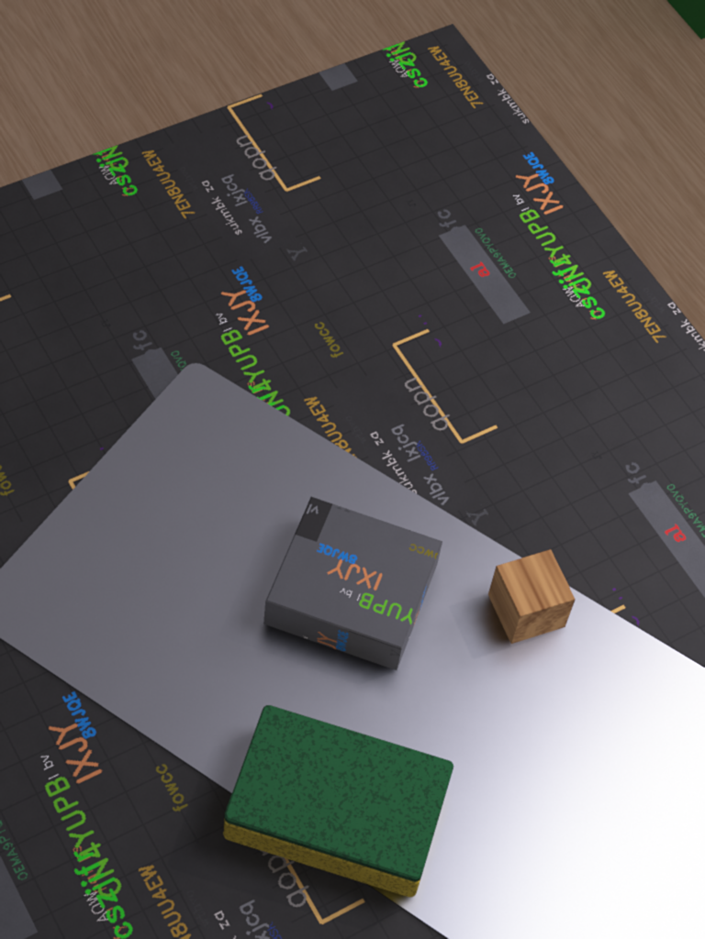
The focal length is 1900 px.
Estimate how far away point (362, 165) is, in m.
1.268
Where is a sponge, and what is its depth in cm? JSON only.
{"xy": [338, 800], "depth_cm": 99.1}
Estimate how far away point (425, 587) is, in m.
1.069
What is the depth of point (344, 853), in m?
0.976
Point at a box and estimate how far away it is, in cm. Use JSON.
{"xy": [352, 582], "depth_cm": 106.3}
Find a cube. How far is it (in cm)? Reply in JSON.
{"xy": [531, 596], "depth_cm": 106.1}
